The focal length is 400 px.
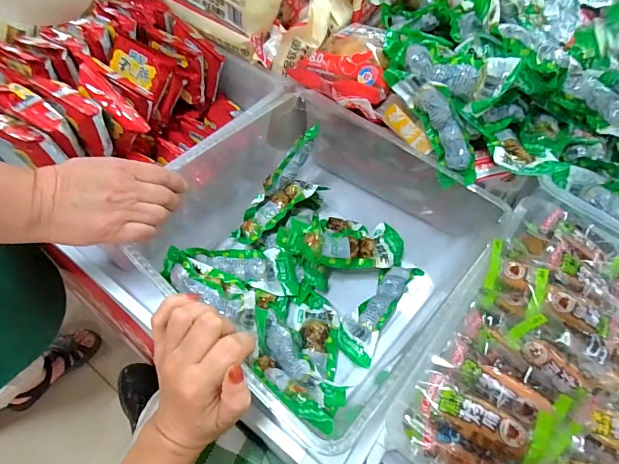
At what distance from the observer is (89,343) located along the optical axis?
1.027 metres

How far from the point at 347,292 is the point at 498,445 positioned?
254 millimetres

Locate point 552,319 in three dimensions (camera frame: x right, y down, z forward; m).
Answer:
(0.192, 0.069, 0.325)

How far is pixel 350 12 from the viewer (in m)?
0.539

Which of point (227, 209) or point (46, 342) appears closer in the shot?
point (227, 209)

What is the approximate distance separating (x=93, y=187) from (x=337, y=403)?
29.7 cm

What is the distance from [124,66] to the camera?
18.81 inches

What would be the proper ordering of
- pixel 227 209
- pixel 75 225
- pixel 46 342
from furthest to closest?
pixel 46 342 → pixel 227 209 → pixel 75 225

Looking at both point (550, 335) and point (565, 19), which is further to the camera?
point (565, 19)

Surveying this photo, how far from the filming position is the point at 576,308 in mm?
333

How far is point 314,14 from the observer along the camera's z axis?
0.452 meters

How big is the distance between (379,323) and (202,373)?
0.762 feet

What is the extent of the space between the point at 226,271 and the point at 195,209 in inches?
4.26

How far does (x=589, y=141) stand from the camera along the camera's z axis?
50.7 cm

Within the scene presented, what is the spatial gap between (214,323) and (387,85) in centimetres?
31.6

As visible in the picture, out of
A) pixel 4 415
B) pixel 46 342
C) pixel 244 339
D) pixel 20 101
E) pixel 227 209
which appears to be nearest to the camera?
pixel 244 339

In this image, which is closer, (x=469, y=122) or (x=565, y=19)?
(x=469, y=122)

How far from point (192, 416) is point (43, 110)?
338 millimetres

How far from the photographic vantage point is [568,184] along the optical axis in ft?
1.511

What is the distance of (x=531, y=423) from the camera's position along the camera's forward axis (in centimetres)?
27.9

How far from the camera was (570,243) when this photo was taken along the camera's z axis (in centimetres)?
38.0

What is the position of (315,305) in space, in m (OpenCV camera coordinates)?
(0.006, 0.089, 0.478)

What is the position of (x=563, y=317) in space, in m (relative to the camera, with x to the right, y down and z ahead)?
(0.206, 0.069, 0.334)
